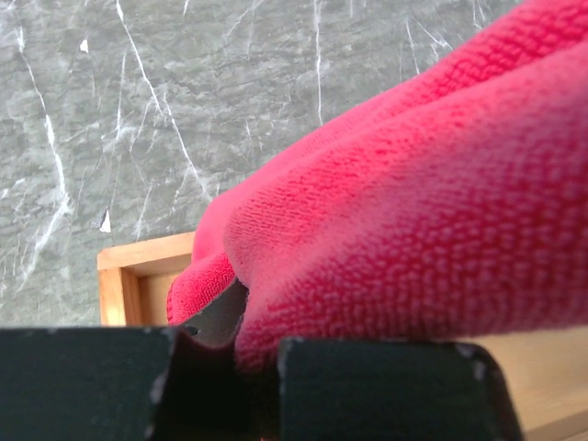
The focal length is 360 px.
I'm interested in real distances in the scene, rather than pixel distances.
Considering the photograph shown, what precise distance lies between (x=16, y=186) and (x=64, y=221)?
54 mm

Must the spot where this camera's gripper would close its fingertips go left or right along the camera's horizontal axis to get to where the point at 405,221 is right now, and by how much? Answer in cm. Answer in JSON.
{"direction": "right", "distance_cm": 2.4}

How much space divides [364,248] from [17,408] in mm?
48

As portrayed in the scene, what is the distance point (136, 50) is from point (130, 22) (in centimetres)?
3.8

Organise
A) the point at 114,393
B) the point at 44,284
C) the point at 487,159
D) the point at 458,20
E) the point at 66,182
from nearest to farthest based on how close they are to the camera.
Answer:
1. the point at 114,393
2. the point at 487,159
3. the point at 44,284
4. the point at 66,182
5. the point at 458,20

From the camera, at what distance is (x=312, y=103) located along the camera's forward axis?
1.229ft

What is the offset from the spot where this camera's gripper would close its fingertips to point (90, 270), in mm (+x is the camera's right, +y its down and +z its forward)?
(-160, 21, 144)

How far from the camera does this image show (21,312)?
27.7cm

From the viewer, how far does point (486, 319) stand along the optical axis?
0.051 meters

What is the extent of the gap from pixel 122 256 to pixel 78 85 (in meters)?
0.205

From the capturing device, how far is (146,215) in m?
0.314

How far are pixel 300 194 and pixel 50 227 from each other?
30.2cm

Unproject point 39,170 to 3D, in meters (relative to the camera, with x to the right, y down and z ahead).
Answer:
(-0.224, -0.046, 0.314)

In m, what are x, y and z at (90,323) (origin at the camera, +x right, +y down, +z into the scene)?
(-0.159, 0.080, 0.281)

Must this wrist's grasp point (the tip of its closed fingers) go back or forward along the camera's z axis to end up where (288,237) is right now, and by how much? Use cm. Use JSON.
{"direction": "back", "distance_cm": 6.9}

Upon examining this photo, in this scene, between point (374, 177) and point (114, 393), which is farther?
point (374, 177)

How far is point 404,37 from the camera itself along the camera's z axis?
1.384 feet

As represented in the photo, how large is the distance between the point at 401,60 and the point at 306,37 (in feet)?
0.369

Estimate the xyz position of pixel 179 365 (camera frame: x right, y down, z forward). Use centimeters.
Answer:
(-1.1, 1.4, 3.6)

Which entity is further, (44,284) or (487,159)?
(44,284)

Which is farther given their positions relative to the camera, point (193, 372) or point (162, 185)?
point (162, 185)

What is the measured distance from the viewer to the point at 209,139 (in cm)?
34.6

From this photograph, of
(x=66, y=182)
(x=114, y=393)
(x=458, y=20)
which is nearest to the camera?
(x=114, y=393)

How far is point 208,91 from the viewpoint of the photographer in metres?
0.363

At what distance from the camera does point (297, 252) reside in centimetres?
7.5

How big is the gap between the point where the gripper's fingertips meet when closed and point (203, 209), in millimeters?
191

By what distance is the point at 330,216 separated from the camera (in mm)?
73
